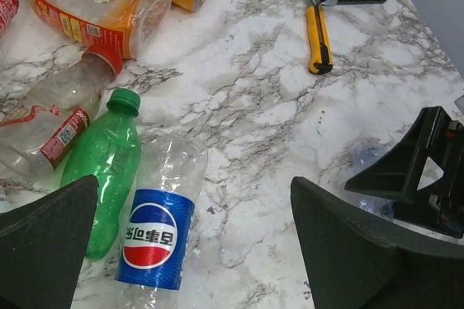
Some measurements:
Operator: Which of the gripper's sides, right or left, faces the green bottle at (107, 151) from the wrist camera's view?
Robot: left
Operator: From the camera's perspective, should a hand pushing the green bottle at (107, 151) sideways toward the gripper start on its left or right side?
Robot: left
